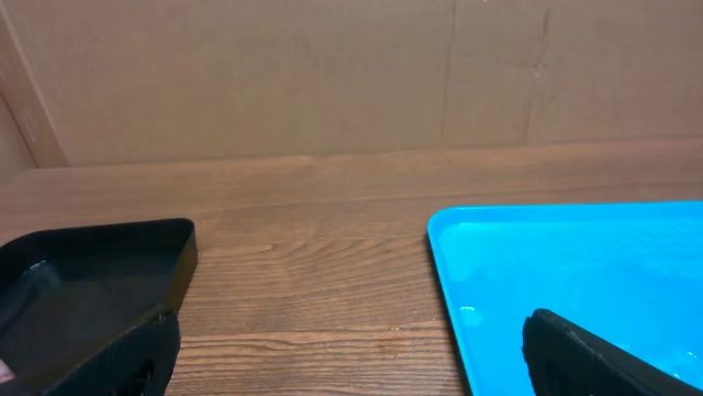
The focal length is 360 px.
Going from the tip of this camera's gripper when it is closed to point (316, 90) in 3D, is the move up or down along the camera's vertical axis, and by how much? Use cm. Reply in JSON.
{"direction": "up", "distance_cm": 21.1}

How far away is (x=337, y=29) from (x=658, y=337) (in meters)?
0.52

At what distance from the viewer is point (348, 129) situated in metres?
0.61

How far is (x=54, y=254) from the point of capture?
377 millimetres

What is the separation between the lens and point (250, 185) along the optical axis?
0.54 metres

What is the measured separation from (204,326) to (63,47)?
0.54 m

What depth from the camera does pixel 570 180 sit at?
500 mm

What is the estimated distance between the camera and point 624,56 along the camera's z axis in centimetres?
55.5

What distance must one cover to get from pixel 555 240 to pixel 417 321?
7.52 inches

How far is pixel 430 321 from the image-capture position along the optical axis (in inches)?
11.86

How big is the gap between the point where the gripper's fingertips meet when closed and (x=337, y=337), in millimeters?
213

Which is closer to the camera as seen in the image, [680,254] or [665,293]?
[665,293]

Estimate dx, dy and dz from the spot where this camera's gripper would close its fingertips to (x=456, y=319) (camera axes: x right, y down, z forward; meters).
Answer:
(0.082, 0.060, 0.182)

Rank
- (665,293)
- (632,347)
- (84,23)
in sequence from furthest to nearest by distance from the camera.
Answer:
(84,23) > (665,293) > (632,347)

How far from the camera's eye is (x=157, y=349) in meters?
0.09

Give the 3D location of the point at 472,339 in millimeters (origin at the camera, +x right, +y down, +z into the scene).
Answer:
(95, 111, 281)

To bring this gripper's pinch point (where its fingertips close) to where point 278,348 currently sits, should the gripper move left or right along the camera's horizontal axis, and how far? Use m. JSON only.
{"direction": "left", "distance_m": 0.059}

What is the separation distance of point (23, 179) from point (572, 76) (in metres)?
0.93

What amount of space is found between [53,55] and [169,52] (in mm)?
189

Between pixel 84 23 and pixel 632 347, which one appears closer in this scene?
pixel 632 347

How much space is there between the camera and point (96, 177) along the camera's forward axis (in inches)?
23.15

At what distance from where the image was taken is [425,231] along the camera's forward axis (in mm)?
413

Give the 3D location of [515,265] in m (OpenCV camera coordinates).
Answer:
(0.161, 0.066, 0.351)

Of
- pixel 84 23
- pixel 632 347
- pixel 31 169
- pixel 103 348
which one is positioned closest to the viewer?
pixel 103 348

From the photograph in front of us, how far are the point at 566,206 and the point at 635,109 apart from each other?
13.03 inches

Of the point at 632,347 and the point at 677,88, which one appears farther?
the point at 677,88

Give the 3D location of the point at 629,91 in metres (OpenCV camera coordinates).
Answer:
(0.456, -0.176, 0.581)
